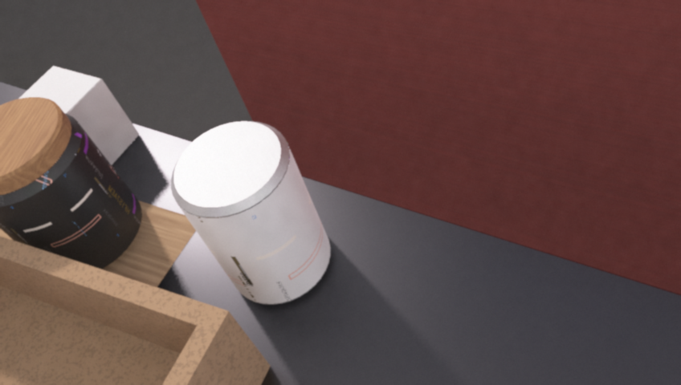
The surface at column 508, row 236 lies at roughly 40 inches from the camera.
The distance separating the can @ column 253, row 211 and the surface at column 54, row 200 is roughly 6 inches.
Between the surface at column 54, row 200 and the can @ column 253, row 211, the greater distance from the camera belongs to the surface at column 54, row 200.
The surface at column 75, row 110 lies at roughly 20 inches from the camera.
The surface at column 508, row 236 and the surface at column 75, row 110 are 28 inches apart.
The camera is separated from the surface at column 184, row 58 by 81 inches.
